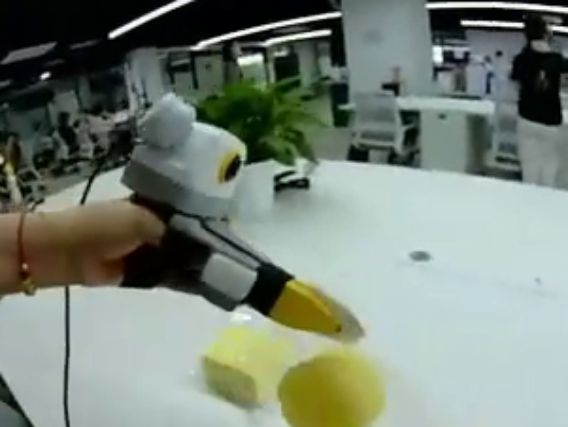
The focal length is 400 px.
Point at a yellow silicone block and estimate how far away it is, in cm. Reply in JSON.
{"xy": [246, 365], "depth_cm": 41.0}
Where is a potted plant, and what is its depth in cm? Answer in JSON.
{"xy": [267, 116], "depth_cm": 82.2}
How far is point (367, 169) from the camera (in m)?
1.228
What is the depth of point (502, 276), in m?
0.573
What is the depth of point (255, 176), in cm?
87.6
